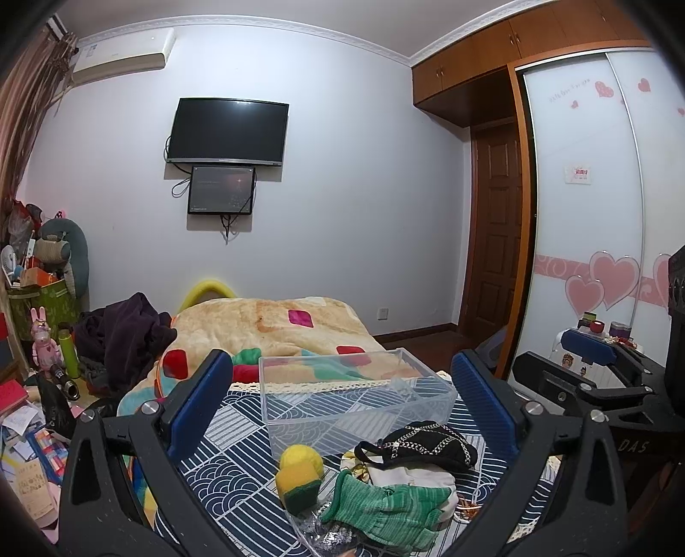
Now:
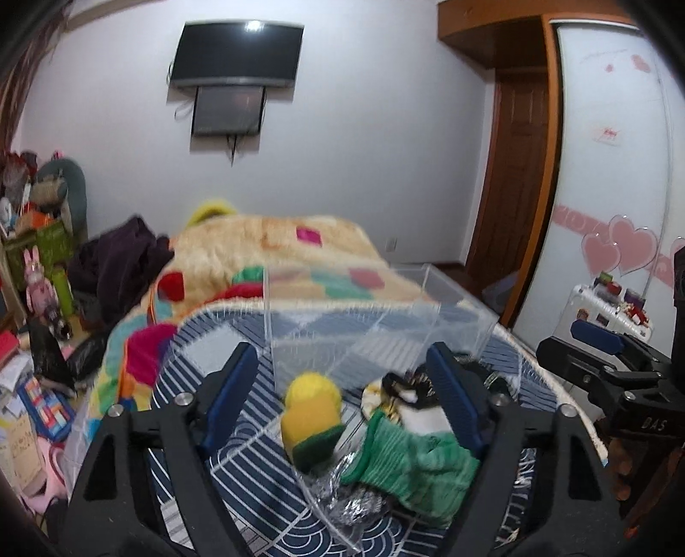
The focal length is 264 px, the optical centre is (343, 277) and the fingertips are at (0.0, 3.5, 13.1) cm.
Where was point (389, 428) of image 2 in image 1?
[352, 481]
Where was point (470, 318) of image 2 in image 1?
[440, 391]
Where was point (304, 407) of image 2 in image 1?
[293, 468]
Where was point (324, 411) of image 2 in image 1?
[308, 470]
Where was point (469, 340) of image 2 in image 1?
[437, 410]
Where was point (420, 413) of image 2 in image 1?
[385, 471]
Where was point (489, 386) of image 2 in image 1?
[441, 448]
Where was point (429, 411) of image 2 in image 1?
[393, 470]
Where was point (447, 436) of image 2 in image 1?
[400, 487]
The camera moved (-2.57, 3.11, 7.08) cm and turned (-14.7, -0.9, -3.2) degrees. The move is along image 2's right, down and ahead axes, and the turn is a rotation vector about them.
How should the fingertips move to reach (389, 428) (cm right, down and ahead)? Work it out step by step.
In image 1: (352, 481)
Lens distortion: too large to triangulate
Depth ≈ 14.1 cm
Right of the camera ≈ 2.9 cm
Down from the camera ≈ 9.3 cm
From the fingertips = (right, down, depth) - fingertips = (2.9, 9.3, 14.1) - (0.0, 3.5, 13.1) = (2.9, 5.8, 1.0) cm
Is that point where the fingertips would close? no
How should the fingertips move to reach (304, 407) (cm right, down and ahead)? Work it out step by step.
In image 1: (293, 468)
Lens distortion: too large to triangulate
Depth ≈ 15.7 cm
Right of the camera ≈ -2.5 cm
Down from the camera ≈ 8.6 cm
From the fingertips = (right, down, depth) - fingertips = (-2.5, 8.6, 15.7) - (0.0, 3.5, 13.1) = (-2.5, 5.1, 2.6) cm
Is that point where the fingertips would close? no
